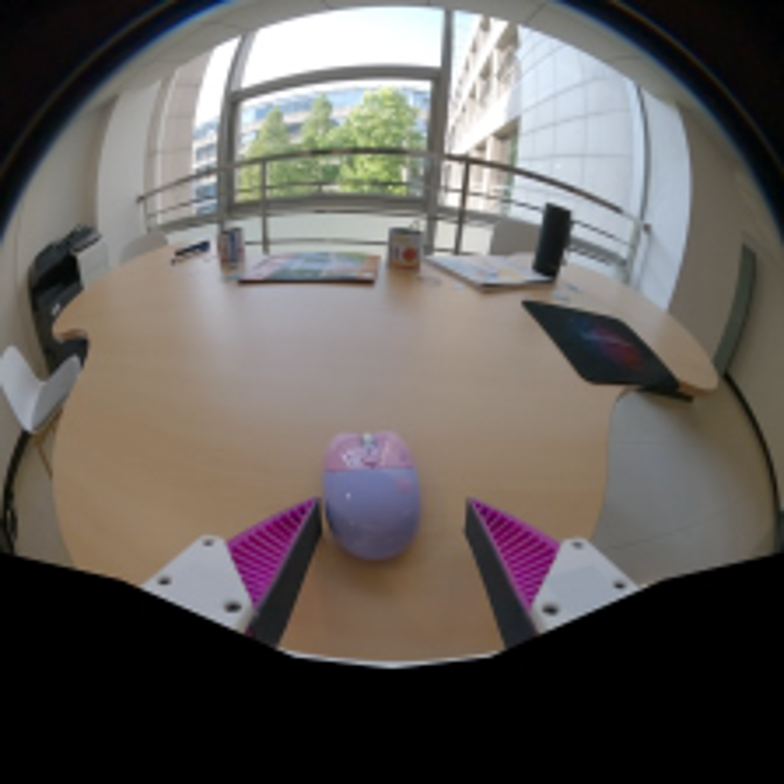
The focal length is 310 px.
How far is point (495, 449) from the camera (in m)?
0.252
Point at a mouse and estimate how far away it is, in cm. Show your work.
Position in the image: (372, 481)
Edges: (327, 495), (418, 495)
Size in pixels = 418 − 327 = 91 px
Physical size ≈ 5.4 cm
Depth = focal length × physical size / size in pixels = 310 × 5.4 / 91 = 18.4 cm
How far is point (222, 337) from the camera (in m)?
0.363
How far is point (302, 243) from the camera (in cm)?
184.1
